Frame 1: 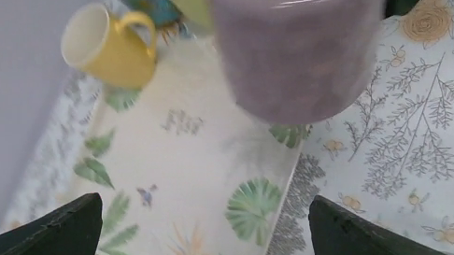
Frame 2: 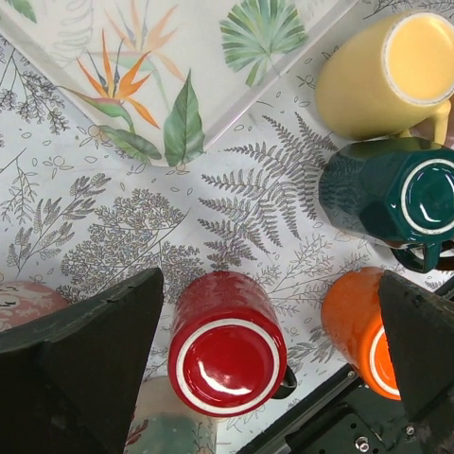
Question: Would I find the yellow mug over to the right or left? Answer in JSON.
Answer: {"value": "right"}

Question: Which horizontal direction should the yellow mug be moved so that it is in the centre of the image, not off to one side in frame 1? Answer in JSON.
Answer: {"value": "right"}

